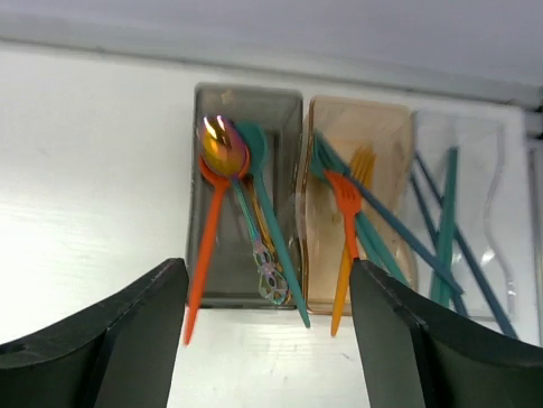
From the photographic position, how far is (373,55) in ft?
1.352

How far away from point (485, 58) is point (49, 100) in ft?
1.279

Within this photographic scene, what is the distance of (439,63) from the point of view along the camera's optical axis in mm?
419

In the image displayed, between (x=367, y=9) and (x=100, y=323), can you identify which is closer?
(x=100, y=323)

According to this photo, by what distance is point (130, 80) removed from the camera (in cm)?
38.0

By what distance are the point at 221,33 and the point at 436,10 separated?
0.587 ft

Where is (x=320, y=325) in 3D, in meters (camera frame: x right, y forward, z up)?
(0.040, 0.363, -0.100)

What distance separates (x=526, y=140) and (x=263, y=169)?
27.6 centimetres

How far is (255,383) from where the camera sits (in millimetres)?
346

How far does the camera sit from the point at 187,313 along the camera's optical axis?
286 millimetres

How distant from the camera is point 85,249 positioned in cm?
34.6

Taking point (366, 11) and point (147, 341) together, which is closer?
point (147, 341)

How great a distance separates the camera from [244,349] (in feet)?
1.148

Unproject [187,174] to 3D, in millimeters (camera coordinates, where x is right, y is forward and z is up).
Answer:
(-71, 372, 25)

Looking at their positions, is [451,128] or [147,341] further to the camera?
[451,128]

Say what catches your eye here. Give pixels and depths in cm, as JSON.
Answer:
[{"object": "shiny gold spoon", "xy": [218, 146], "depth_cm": 35.0}, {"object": "dark grey translucent bin", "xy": [281, 120], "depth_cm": 37.1}]

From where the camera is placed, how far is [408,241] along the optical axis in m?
0.333

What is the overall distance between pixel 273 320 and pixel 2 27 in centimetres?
33.8
